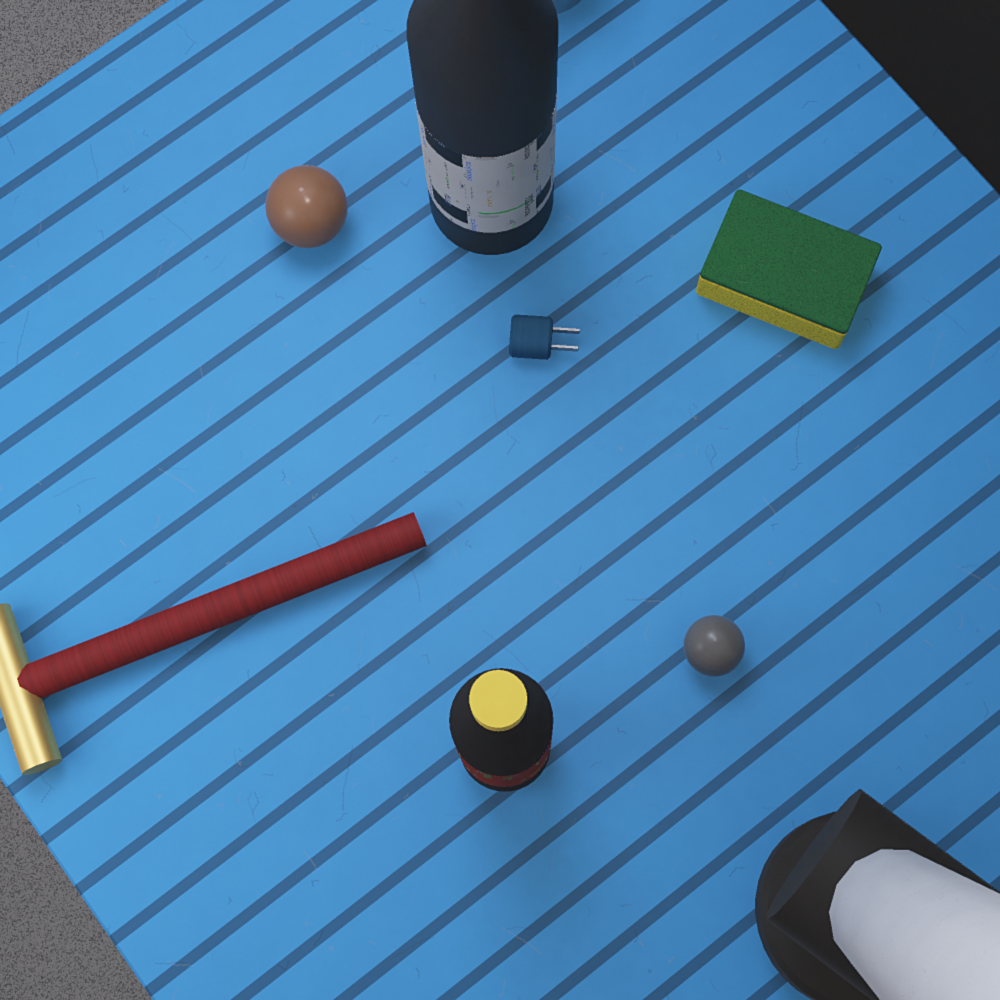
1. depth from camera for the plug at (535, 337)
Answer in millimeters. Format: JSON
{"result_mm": 1149}
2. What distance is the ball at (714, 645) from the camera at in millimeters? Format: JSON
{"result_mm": 1080}
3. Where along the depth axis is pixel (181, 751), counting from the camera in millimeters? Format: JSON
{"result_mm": 1109}
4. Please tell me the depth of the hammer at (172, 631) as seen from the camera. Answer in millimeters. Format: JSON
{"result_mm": 1104}
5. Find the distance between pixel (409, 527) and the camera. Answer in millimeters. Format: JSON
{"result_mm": 1117}
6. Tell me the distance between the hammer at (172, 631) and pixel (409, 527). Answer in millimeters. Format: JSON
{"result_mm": 168}
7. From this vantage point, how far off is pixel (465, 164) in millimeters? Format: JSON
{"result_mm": 1054}
